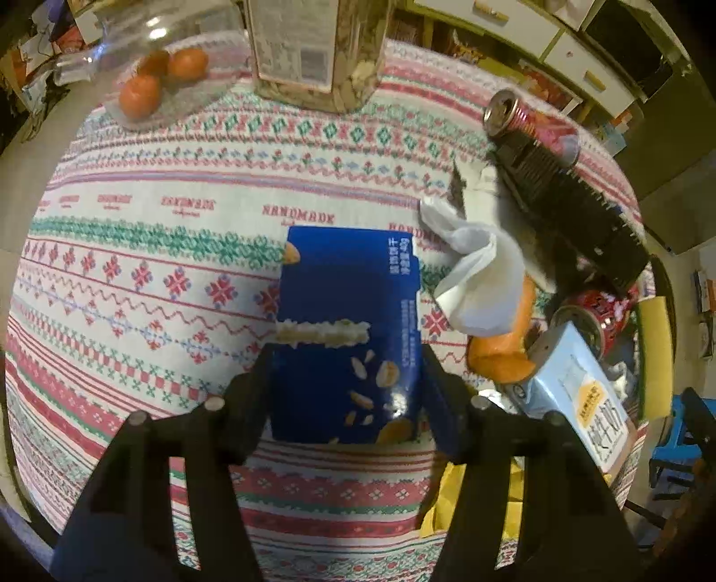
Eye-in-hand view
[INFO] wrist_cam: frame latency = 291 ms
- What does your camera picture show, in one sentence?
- It shows my gripper at a blue box over a patterned tablecloth, with assorted packaging and cans piled on the right and clear containers at the back.
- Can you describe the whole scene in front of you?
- My two dark gripper fingers are on either side of a blue box above a table with a patterned cloth. On the right is a clutter of cans, a crumpled white tissue, a dark object, a light blue carton and yellow packaging. At the top left are a large clear jar and a clear container with round orange items, and there are drawers in the background.
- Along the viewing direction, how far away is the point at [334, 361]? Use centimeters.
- 10.0 cm
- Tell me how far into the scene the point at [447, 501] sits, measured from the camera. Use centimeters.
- 10.1 cm
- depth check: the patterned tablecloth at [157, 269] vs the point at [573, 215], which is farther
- the patterned tablecloth
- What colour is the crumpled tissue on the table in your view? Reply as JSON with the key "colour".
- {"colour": "white"}
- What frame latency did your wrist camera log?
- 291 ms
